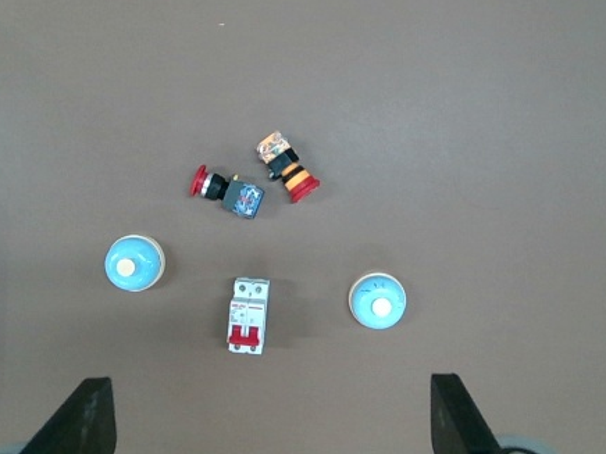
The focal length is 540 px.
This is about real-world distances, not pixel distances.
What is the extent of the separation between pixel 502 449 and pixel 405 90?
21.16 inches

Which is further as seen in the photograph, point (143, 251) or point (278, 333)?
point (278, 333)

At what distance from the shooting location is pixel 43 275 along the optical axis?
0.62 m

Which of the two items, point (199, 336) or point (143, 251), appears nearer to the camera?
point (143, 251)

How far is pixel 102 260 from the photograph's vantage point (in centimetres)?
62.4

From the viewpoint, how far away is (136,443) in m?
0.64

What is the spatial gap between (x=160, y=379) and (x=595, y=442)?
0.51 m

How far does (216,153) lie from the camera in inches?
24.15

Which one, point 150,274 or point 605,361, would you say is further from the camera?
point 605,361

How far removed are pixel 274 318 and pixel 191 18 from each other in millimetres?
358

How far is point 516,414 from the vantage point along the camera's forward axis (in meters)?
0.64

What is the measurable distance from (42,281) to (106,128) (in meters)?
0.19

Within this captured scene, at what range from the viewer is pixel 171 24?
1.973 ft

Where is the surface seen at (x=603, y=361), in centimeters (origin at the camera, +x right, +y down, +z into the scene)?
(35.1, 15.7, 63.2)

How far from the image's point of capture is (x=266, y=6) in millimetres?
600

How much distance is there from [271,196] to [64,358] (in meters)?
0.30

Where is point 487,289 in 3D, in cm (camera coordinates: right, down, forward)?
(21.3, 7.2, 62.6)

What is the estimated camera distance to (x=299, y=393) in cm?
63.6

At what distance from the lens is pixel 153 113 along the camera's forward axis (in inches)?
24.00

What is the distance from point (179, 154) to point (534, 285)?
0.44m

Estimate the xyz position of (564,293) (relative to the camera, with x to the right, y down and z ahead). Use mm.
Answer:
(305, 77, 626)
